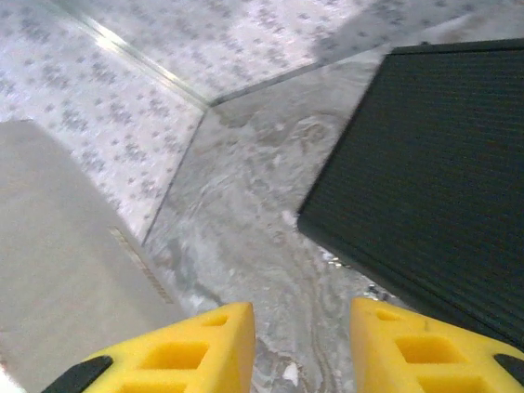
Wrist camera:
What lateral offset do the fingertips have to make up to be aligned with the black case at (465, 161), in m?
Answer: For the black case at (465, 161): 0.111 m to the right.
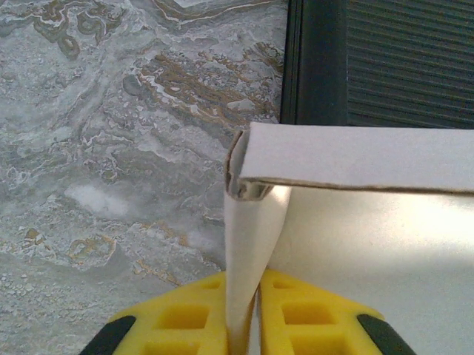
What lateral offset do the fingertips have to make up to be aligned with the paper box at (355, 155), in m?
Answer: For the paper box at (355, 155): 0.021 m to the right.
